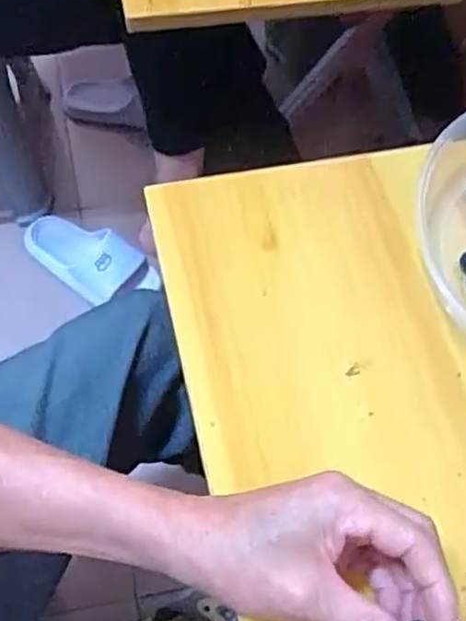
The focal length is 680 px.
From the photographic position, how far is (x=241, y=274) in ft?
1.52

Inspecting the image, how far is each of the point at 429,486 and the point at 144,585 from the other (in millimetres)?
471

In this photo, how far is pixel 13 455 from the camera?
0.34m

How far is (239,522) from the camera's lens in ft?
1.05

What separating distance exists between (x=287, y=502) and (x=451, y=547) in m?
0.13

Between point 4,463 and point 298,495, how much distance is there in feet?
0.49

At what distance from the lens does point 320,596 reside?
30.3 centimetres

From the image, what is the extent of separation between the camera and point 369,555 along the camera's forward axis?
345mm

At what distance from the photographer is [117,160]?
113.4 cm

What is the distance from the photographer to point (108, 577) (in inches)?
28.81

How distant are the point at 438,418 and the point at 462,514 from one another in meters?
0.06

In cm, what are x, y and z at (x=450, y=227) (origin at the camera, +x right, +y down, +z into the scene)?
(15.0, -5.6, 48.1)

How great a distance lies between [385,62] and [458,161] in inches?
16.33

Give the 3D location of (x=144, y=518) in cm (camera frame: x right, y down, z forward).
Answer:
(-4.5, 10.5, 33.0)

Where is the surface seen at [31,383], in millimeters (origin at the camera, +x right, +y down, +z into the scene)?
(-173, 64, 574)

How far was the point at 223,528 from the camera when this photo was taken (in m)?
0.32

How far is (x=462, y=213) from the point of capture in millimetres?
492

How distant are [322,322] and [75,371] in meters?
0.24
